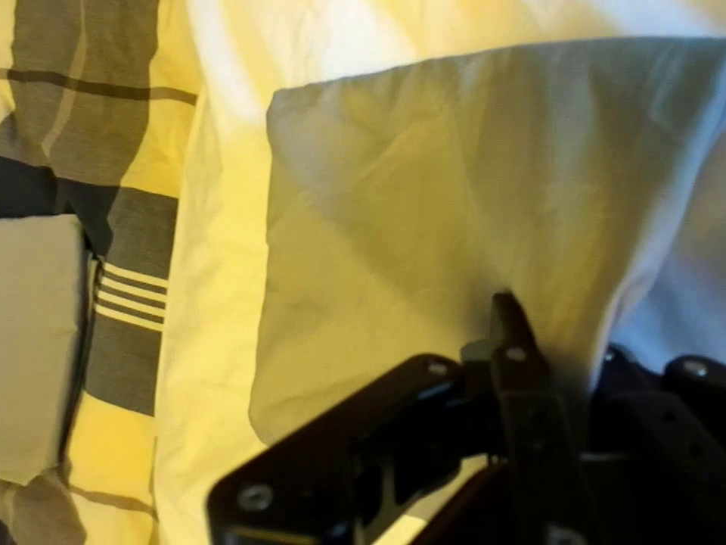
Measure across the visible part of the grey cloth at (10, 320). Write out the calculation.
Physical span ≈ 20.5 cm
Endpoints: (10, 219), (10, 481)
Apparent span = 481 - 219 = 262 px
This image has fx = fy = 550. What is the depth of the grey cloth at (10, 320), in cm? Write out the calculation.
Depth = focal length * physical span / apparent span = 550 * 20.5 / 262 = 43.0 cm
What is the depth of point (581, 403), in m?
0.126
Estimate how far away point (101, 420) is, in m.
0.413
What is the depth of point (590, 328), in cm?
13.8
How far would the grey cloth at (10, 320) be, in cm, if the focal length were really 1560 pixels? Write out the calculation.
Depth = focal length * physical span / apparent span = 1560 * 20.5 / 262 = 122.1 cm
